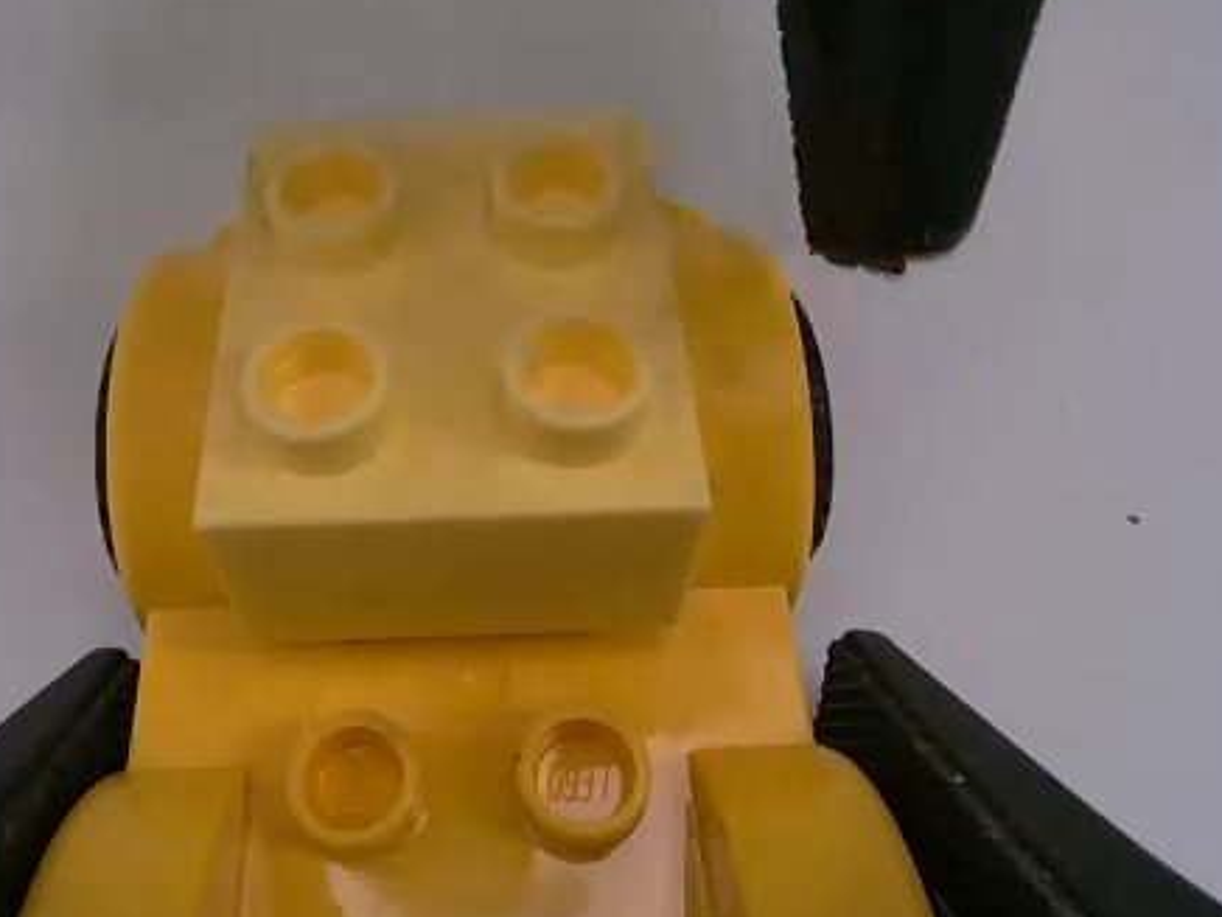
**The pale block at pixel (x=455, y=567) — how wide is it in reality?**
3 centimeters.

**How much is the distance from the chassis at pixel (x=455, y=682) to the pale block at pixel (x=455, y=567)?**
1 centimeter.

